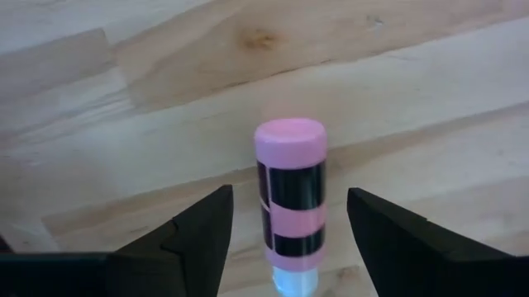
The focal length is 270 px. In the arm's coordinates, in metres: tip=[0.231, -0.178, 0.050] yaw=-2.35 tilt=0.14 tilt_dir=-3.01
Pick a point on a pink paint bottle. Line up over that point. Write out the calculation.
Pink paint bottle: at (288, 198)
Where the gripper would land: (287, 184)
Offset right in the image ≈ 0.001 m
Offset up in the image ≈ -0.008 m
Image right, in the arm's axes = (cos(yaw), sin(yaw)) = (cos(-2.35), sin(-2.35)) = (-0.703, -0.711)
Image up, in the arm's axes = (-sin(yaw), cos(yaw)) = (0.711, -0.703)
Move = offset right × image right + offset up × image up = 0.001 × (-0.703, -0.711) + (-0.008) × (0.711, -0.703) = (-0.006, 0.005) m
New position = tip + move = (0.231, -0.178) + (-0.006, 0.005) = (0.225, -0.173) m
Length of the move = √((-0.006)² + 0.005²) = 0.008 m
Already lined up (within 0.02 m)? 0.008 < 0.02, so yes
